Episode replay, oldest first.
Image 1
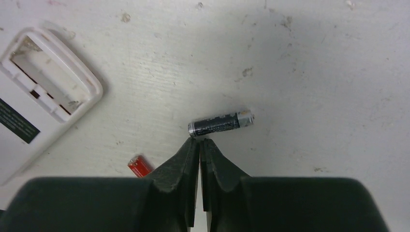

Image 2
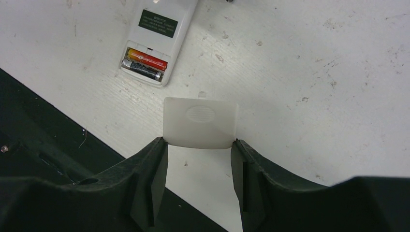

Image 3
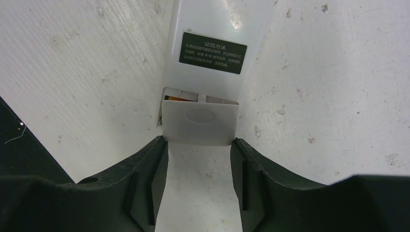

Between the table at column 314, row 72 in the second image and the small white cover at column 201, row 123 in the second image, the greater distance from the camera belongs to the table.
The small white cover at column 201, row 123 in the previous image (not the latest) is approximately 4.8 cm in width.
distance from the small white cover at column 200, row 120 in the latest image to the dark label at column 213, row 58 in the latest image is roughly 4.0 cm
